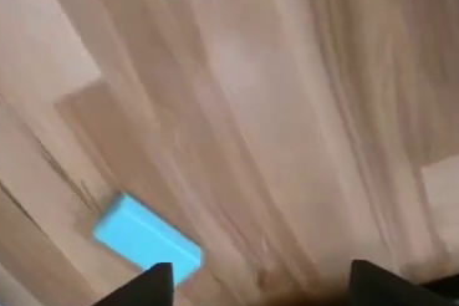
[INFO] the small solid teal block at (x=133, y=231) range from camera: 0.24 m
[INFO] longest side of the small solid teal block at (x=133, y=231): 0.06 m
